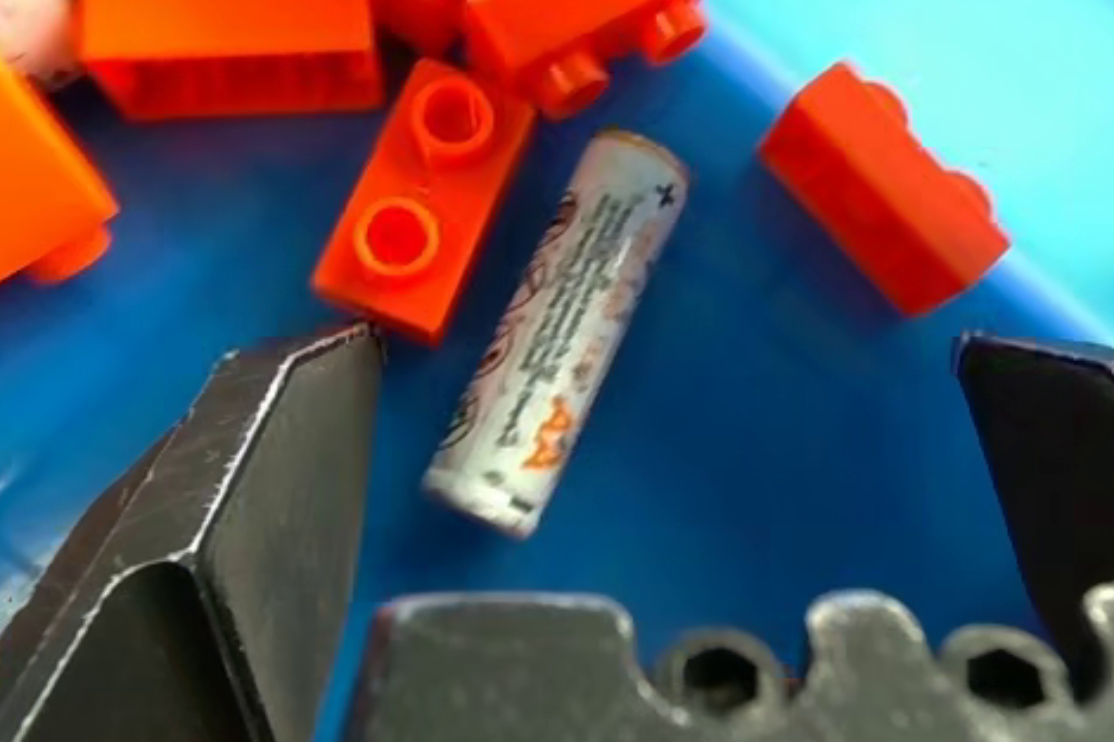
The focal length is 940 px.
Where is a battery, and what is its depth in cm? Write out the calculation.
Position in the image: (558, 333)
Edge pixels: (473, 515), (653, 144)
Span in pixels = √((653 - 473)² + (515 - 144)²) = 412 px
True span ≈ 5.1 cm
Distance = focal length × true span / span in pixels = 940 × 5.1 / 412 = 11.6 cm
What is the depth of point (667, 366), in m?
0.120
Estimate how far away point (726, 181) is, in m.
0.127
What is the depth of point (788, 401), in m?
0.121
